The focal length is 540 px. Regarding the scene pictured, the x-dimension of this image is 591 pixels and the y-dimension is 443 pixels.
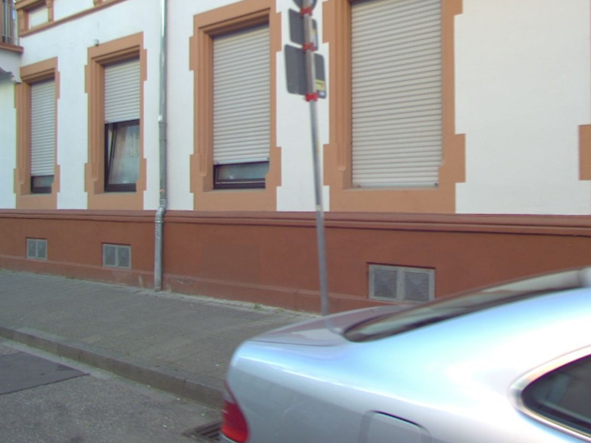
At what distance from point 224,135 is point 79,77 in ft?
11.8

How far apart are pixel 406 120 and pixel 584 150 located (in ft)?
6.24

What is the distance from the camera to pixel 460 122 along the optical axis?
5.45 m

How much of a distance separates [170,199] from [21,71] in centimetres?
522

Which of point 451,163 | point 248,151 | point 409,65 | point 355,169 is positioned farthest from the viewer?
point 248,151

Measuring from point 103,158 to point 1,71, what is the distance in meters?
3.28

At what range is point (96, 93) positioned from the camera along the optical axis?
9493 millimetres

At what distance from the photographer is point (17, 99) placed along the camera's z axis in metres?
11.1

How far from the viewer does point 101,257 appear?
9347 mm

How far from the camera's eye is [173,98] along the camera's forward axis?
815 cm

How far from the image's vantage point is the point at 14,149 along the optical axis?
440 inches

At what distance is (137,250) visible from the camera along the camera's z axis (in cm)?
870

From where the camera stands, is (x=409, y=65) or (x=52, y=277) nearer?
(x=409, y=65)

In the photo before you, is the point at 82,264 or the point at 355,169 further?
the point at 82,264

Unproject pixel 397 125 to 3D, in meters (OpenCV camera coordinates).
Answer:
(1.16, -1.07, 6.15)

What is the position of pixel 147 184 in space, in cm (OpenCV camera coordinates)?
(-233, -58, 858)

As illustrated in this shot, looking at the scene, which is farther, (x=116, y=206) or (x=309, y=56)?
(x=116, y=206)

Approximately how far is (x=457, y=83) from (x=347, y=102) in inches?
55.8

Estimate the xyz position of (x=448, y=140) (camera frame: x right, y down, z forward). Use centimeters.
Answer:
(159, -82, 557)

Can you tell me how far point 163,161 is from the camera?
27.0ft

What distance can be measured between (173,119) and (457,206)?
4.56 meters

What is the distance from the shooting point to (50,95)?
1072cm

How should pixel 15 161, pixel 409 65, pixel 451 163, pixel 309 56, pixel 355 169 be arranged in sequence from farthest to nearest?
pixel 15 161 > pixel 355 169 > pixel 409 65 > pixel 451 163 > pixel 309 56
